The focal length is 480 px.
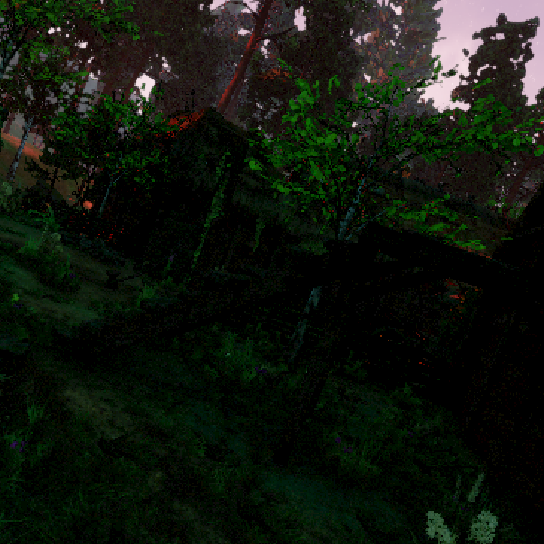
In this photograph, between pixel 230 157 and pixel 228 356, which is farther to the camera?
pixel 230 157

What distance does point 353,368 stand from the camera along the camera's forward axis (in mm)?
9462

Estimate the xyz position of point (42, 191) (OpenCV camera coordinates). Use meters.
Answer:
(-16.05, -5.60, 31.10)

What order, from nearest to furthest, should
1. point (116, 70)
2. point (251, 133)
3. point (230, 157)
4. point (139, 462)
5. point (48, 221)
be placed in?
point (139, 462) < point (230, 157) < point (48, 221) < point (251, 133) < point (116, 70)

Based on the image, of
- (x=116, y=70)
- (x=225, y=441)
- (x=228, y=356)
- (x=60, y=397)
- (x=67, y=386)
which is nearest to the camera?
(x=60, y=397)

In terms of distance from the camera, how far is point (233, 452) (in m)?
3.96

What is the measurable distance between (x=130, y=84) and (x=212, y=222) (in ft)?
188

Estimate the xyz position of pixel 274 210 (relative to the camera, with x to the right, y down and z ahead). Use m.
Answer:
(-0.03, -2.43, 19.19)

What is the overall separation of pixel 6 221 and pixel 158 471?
40.8 feet

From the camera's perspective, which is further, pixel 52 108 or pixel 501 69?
pixel 501 69

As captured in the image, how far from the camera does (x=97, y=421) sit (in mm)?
3601

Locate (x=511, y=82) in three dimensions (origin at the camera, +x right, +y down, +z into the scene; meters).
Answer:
(27.92, -22.65, 62.09)

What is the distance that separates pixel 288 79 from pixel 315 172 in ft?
177

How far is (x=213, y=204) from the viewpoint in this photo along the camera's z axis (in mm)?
9826

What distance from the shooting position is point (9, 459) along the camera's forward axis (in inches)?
102

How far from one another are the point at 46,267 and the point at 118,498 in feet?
19.1

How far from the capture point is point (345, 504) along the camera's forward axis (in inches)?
158

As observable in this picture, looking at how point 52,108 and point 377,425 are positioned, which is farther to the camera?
point 52,108

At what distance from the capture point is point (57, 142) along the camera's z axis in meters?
26.8

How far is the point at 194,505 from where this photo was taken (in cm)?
313

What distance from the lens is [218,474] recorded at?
3485 millimetres

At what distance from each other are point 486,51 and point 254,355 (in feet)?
211

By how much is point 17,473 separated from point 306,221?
1928 centimetres
